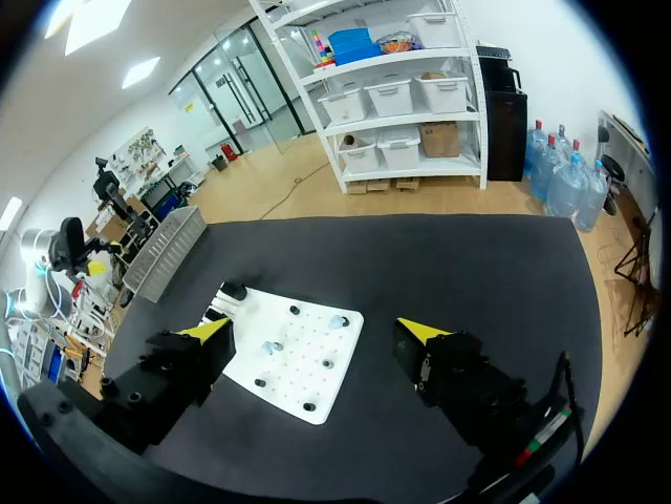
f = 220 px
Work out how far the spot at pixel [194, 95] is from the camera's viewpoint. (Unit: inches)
121.7 inches
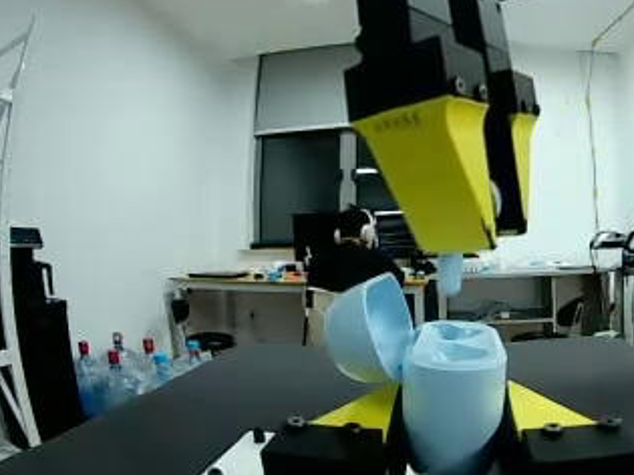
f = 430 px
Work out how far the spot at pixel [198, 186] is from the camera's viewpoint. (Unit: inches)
122.4 inches
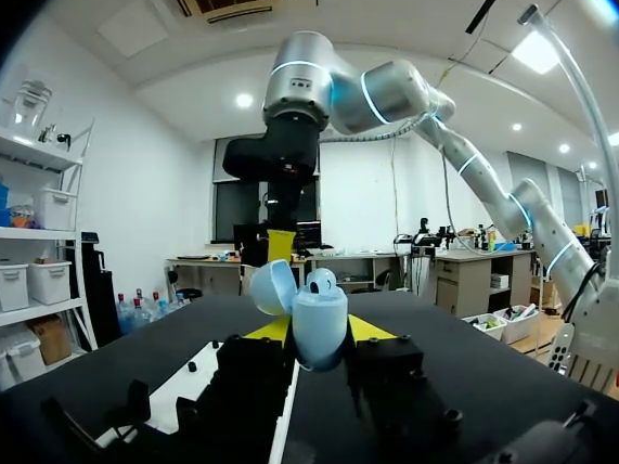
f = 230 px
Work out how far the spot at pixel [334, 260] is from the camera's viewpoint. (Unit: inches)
109.8 inches
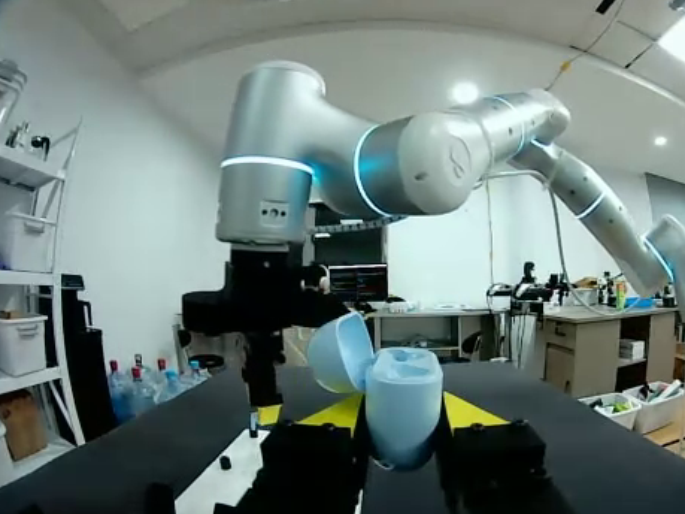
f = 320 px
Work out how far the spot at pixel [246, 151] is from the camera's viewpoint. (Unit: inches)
10.6 inches
